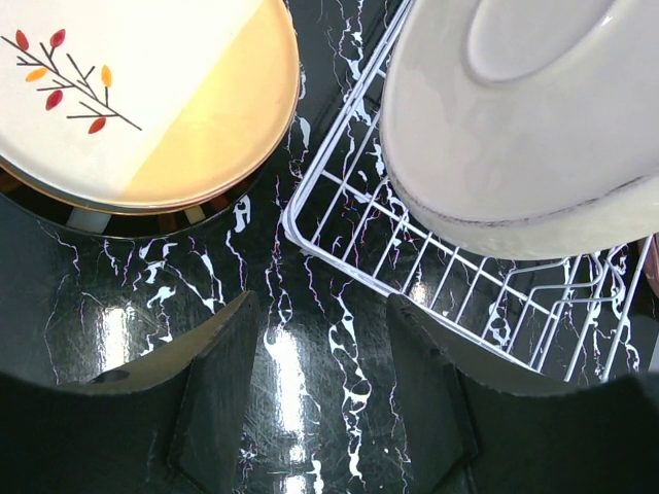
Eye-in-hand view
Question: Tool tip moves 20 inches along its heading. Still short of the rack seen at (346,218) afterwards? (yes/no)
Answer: no

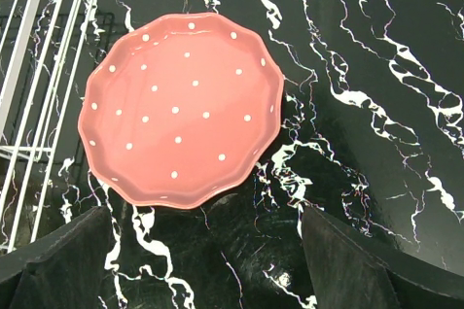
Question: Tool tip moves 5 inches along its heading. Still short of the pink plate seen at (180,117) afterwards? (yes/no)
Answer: yes

